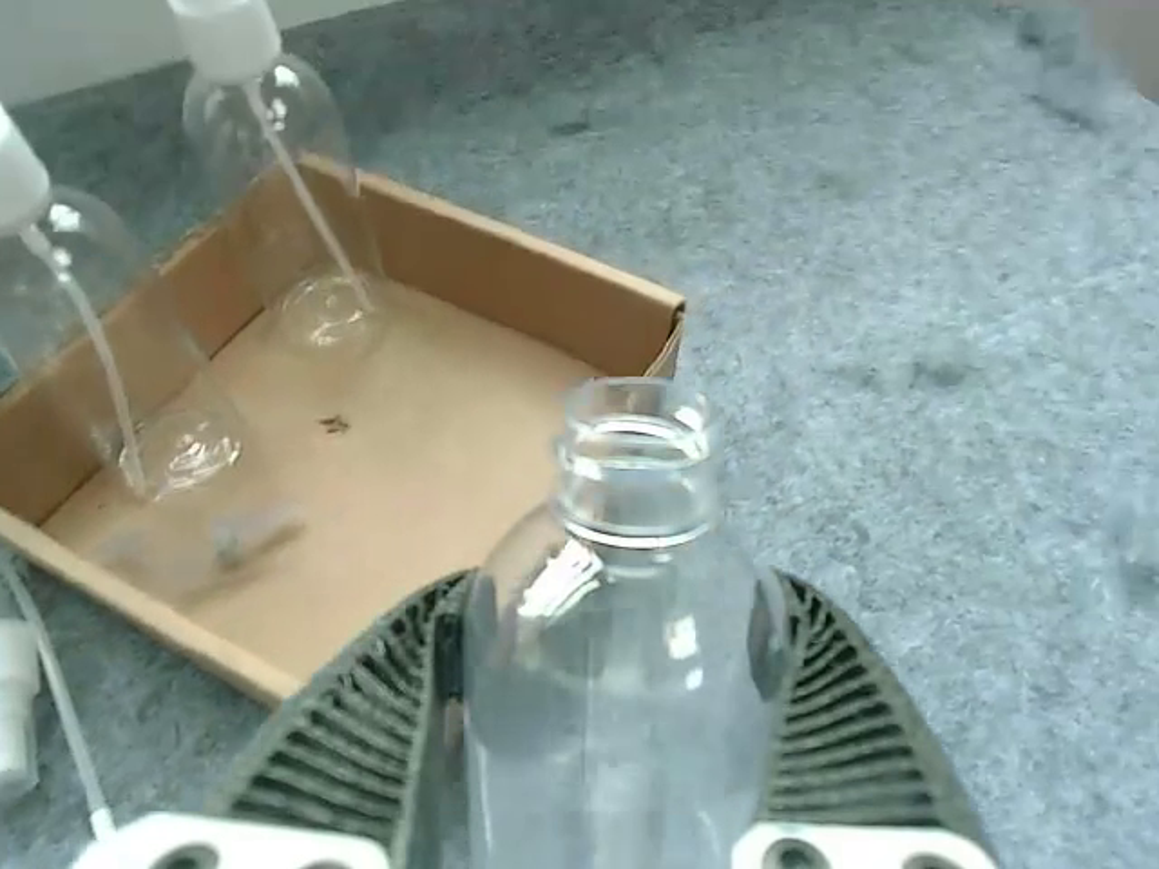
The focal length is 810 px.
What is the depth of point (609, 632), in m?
0.105
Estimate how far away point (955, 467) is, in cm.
27.4
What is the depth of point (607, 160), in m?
0.361
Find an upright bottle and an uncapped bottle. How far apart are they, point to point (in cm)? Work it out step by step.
Upright bottle: at (625, 491), depth ≈ 10.7 cm
Uncapped bottle: at (625, 545), depth ≈ 10.7 cm
Offset across the image ≈ 0.7 cm
Depth offset = 10.7 − 10.7 = 0.0 cm
Straight-line distance = √(offset across the image² + depth offset²) = √(0.7² + 0.0²) = 0.7 cm
